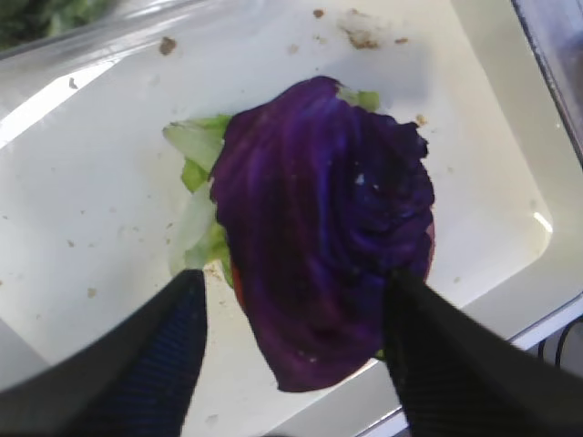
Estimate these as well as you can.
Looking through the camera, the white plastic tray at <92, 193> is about 7 inches away.
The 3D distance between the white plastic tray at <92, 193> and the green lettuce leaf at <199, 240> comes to 2 inches.
